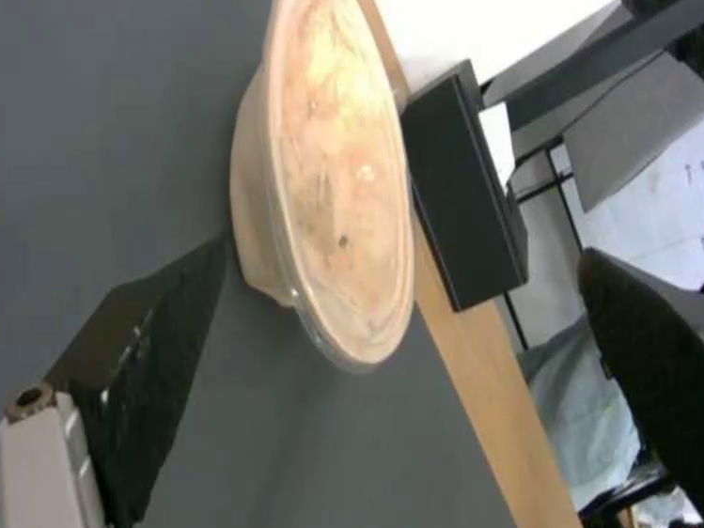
Comparing pixel [222, 182] with pixel [548, 472], the nearer to the camera is pixel [222, 182].
Measured from the camera, pixel [456, 75] is 0.493 meters away.
Pixel [539, 159] lies at roughly 2.512 meters from the camera.
Depth-wise, pixel [260, 14] exceeds pixel [602, 280] by 0.248 meters.
Seen from the camera, pixel [524, 318] lies at a depth of 3.036 meters.
distance from pixel [602, 280] to pixel [524, 318] is roughly 3.135 meters
The Euclidean distance from pixel [456, 75] to pixel [548, 472] measures 0.551 meters.
